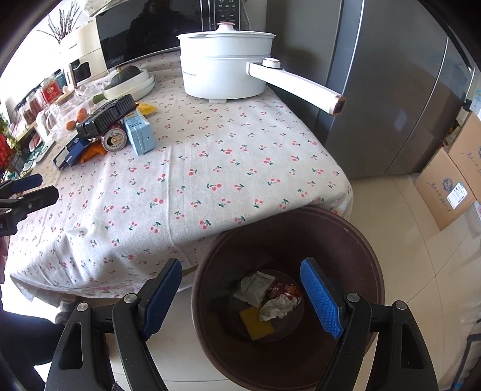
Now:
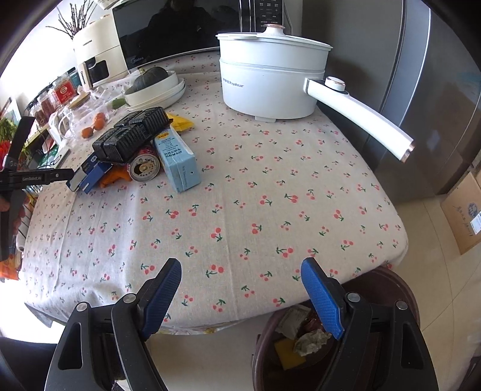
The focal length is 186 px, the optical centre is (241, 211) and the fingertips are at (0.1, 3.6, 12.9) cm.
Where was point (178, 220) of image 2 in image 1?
[135, 173]
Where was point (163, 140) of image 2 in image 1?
[130, 117]
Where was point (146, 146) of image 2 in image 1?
[116, 123]
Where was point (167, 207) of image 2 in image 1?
[129, 166]
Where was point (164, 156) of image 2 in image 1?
[128, 127]
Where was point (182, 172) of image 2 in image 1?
[140, 137]
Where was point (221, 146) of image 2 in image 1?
[176, 122]
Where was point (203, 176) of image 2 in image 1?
[158, 143]
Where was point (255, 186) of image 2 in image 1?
[198, 146]
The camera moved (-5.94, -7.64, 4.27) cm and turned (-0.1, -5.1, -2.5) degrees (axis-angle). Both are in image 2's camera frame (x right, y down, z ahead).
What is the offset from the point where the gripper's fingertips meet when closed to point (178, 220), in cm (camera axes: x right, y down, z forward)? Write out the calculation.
Same point in image 1: (135, 173)
Lens distortion: too large to triangulate
Depth by eye: about 21.6 cm
Right of the camera: about -7.7 cm
Down from the camera: about 1.1 cm
From the fingertips = (right, down, depth) - fingertips = (-7.7, 1.1, 21.6) - (0.1, 3.6, 12.9) = (-7.8, -2.5, 8.7) cm
Between the fingers? no
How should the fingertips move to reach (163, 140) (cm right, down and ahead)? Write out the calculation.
Same point in image 1: (130, 117)
Lens distortion: too large to triangulate
Depth by eye: about 23.0 cm
Right of the camera: about -10.9 cm
Down from the camera: about -10.0 cm
From the fingertips = (right, down, depth) - fingertips = (-10.9, -10.0, 23.0) - (0.1, 3.6, 12.9) = (-11.0, -13.6, 10.1) cm
Between the fingers? no
